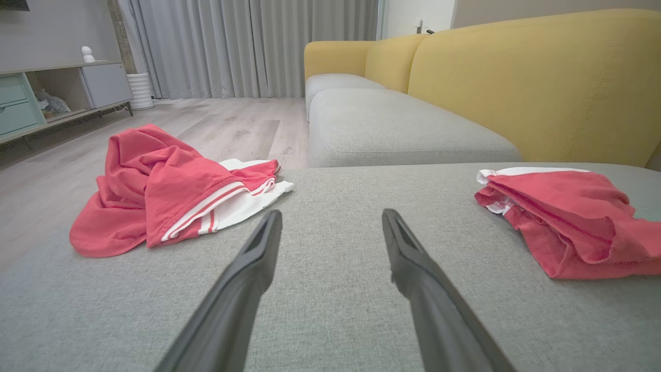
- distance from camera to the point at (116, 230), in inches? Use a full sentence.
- The point at (116, 230) sits 9.8 in from the camera.
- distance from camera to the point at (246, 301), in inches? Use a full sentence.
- The point at (246, 301) sits 2.7 in from the camera.
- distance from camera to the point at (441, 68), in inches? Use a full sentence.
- The point at (441, 68) sits 46.3 in from the camera.
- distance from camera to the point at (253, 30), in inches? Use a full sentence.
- The point at (253, 30) sits 120.0 in from the camera.
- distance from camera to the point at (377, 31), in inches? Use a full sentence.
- The point at (377, 31) sits 122.5 in from the camera.
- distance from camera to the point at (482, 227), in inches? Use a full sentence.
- The point at (482, 227) sits 10.4 in from the camera.
